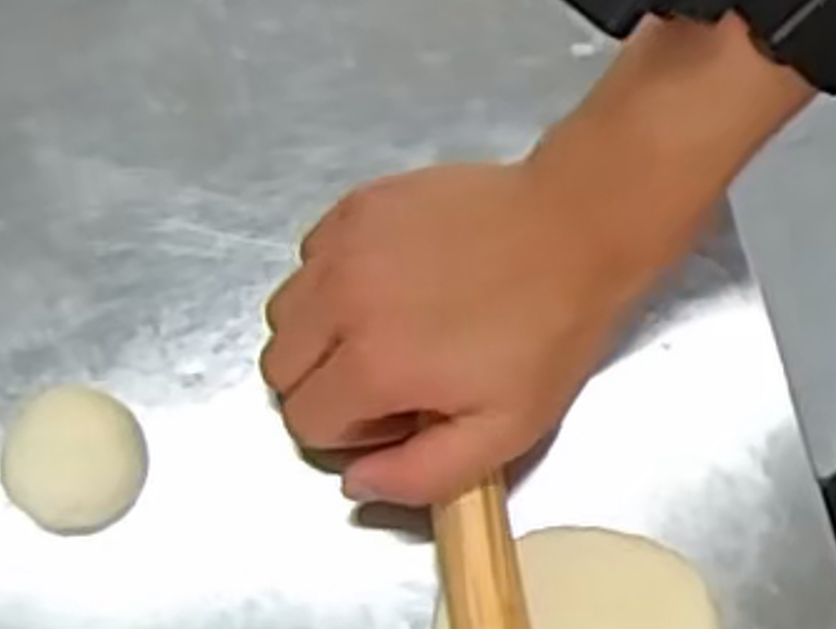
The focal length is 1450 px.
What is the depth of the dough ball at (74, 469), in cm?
51.5
